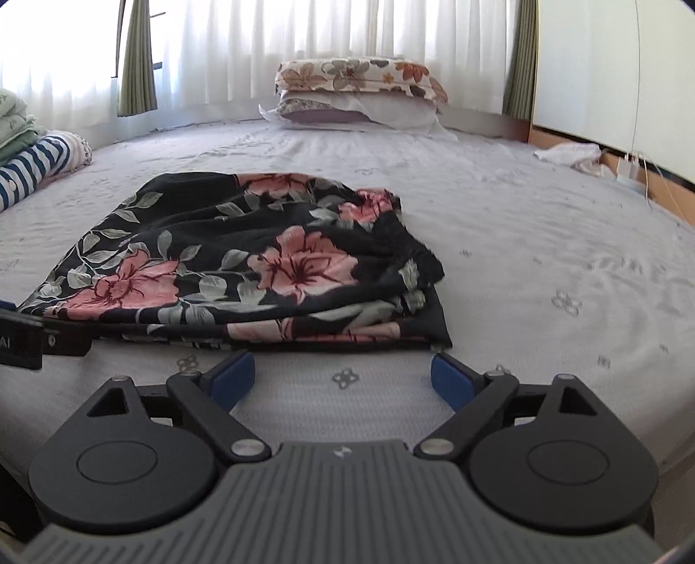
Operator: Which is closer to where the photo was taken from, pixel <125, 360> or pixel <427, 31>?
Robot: pixel <125, 360>
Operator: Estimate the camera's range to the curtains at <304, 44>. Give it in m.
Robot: Looks like 1.38 m.
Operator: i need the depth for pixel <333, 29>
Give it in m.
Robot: It's about 1.34 m away.
